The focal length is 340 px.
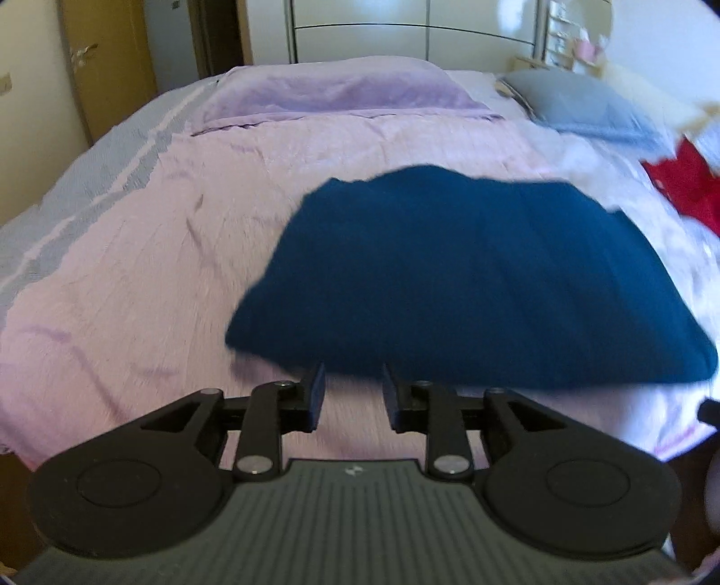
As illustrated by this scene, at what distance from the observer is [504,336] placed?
0.741 ft

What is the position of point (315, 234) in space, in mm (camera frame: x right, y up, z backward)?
(-32, 49, -292)

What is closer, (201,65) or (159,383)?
(159,383)

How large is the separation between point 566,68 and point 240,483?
2.35 meters

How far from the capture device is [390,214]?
31.6cm

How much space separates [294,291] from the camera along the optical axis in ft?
0.80

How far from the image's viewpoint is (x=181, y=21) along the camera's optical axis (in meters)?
1.96

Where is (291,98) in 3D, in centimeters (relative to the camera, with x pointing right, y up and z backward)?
(-14.0, 44.2, -68.6)

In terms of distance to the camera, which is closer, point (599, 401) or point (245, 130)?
point (599, 401)

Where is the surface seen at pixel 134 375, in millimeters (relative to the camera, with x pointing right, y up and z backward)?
(-174, -68, -225)

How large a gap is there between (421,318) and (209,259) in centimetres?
20.7

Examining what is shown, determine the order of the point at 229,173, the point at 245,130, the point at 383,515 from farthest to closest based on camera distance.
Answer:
the point at 245,130, the point at 229,173, the point at 383,515

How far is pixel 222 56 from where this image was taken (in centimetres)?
236.3

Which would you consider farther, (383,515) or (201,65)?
(201,65)

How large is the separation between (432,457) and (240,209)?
379 millimetres

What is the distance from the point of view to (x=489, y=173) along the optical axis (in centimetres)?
51.9

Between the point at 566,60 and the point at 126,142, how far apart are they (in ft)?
7.42

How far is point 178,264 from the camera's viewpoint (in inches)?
12.21

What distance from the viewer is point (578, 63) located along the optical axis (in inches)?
50.26

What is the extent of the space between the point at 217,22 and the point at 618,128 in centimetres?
308.8

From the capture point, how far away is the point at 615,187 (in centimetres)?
46.4

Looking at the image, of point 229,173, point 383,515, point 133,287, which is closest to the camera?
point 383,515

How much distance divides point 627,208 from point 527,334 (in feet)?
1.33
